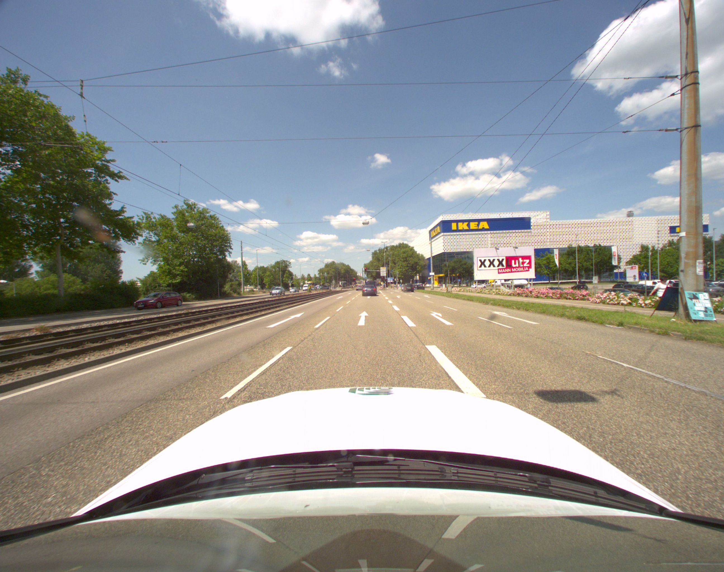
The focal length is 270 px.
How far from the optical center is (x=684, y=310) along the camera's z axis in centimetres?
832

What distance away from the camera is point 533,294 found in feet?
74.6

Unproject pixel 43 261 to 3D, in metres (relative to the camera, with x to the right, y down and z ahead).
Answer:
(-30.79, -2.15, 25.80)

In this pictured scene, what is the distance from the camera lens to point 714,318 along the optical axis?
9.29 meters

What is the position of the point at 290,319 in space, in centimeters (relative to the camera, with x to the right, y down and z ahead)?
(-348, 156, 1232)

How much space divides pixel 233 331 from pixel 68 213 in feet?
93.0

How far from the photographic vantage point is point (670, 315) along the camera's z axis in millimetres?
8879

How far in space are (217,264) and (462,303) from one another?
3883cm

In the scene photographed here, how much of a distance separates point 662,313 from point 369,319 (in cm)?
1154

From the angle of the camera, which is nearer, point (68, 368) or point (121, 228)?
point (68, 368)

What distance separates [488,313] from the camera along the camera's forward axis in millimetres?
13010

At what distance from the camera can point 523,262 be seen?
36226 millimetres

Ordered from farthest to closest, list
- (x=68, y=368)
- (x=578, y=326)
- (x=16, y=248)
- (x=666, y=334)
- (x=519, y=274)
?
(x=519, y=274), (x=16, y=248), (x=578, y=326), (x=666, y=334), (x=68, y=368)

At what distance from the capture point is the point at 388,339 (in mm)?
7311

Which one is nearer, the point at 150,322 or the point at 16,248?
the point at 150,322

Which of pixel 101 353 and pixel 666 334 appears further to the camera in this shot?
pixel 666 334

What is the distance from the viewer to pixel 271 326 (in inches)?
402

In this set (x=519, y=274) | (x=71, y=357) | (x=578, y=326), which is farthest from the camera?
(x=519, y=274)

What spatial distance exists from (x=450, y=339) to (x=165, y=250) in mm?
42563

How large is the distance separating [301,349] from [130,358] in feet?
12.1

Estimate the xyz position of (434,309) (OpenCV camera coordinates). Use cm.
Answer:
(385, 141, 1553)

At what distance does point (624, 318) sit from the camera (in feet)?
29.5

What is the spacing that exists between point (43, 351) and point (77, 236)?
22136 millimetres
